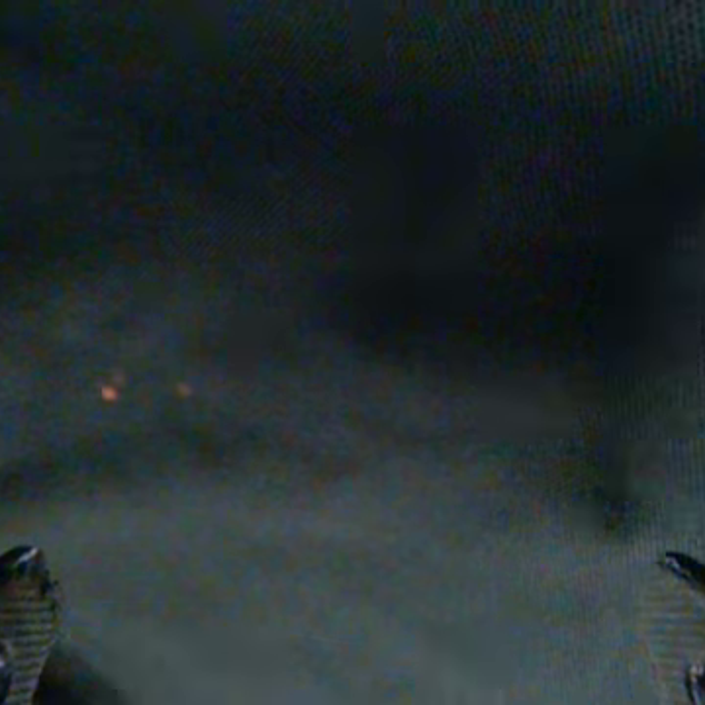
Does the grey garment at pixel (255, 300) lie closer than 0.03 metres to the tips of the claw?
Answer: no
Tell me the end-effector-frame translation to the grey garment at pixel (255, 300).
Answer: 0.017 metres left; 0.030 metres up; 0.042 metres forward
